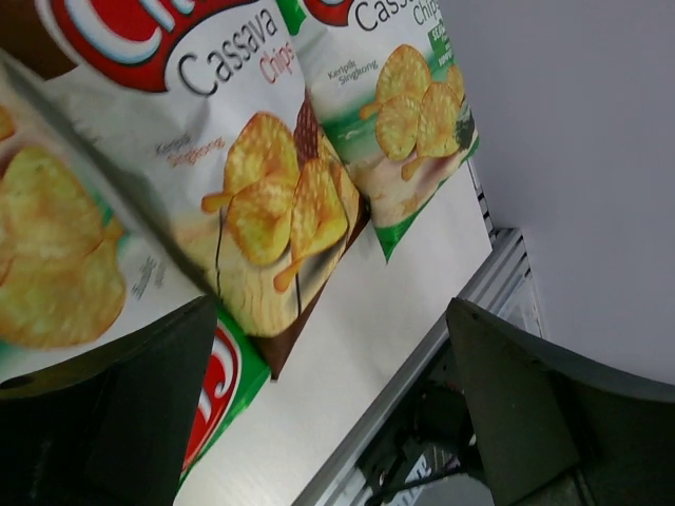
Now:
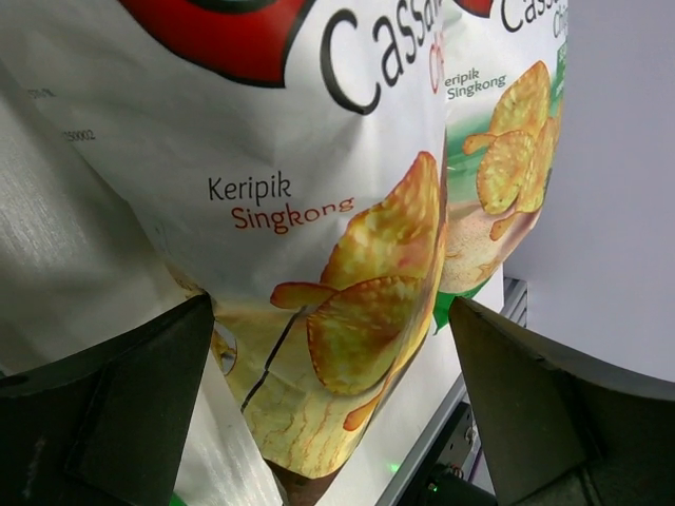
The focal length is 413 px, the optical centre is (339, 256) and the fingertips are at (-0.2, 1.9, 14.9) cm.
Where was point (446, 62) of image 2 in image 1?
[328, 60]
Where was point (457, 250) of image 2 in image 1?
[379, 192]
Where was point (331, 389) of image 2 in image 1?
[256, 263]
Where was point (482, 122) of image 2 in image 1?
[370, 95]
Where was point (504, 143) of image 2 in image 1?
[390, 107]
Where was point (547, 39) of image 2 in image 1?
[409, 28]
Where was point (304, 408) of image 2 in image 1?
[246, 282]
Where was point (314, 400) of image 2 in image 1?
[249, 273]
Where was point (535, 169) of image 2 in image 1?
[430, 122]
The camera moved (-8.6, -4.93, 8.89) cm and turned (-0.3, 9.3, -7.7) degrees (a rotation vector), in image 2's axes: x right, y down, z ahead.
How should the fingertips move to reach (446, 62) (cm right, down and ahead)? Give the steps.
Match in image 1: (328, 60)
Lens distortion: small
With the camera's turn undone = (328, 60) rotated by (0.3, -9.3, 7.7) degrees = (287, 51)
Disparity in x = 287 - 446 = -159 px
Pixels from centre = 287 - 339 = -52 px
Depth = (focal length * move right - pixels from centre * move ahead) / disparity = (413 * (-8.6) - (-52) * 8.89) / (-159) = (-3551.8 - (-462.28)) / (-159) = -3089.52 / (-159) = 19.4 cm
Right of the camera = (x - centre x) * depth / focal length = (446 - 339) * 19.4 / 413 = 5.0 cm
Down from the camera = (y - centre y) * depth / focal length = (62 - 256) * 19.4 / 413 = -9.1 cm
Offset = (right, down, depth) - fingertips = (5.0, -9.1, 19.4) - (-0.2, 1.9, 14.9) = (5.2, -11.0, 4.5) cm
Would the fingertips close on that exact spot? no
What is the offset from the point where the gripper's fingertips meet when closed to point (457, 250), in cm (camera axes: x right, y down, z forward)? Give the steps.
Match in image 1: (379, 192)
Lens distortion: small
With the camera's turn undone = (379, 192) rotated by (0.3, -9.3, 7.7) degrees = (320, 191)
Disparity in x = 320 - 457 = -137 px
Pixels from centre = 320 - 339 = -19 px
Depth = (focal length * move right - pixels from centre * move ahead) / disparity = (413 * (-8.6) - (-19) * 8.89) / (-137) = (-3551.8 - (-168.91)) / (-137) = -3382.89 / (-137) = 24.7 cm
Right of the camera = (x - centre x) * depth / focal length = (457 - 339) * 24.7 / 413 = 7.1 cm
Down from the camera = (y - centre y) * depth / focal length = (250 - 256) * 24.7 / 413 = -0.4 cm
Offset = (right, down, depth) - fingertips = (7.1, -0.4, 24.7) - (-0.2, 1.9, 14.9) = (7.3, -2.3, 9.8) cm
Would the fingertips close on that exact spot? no
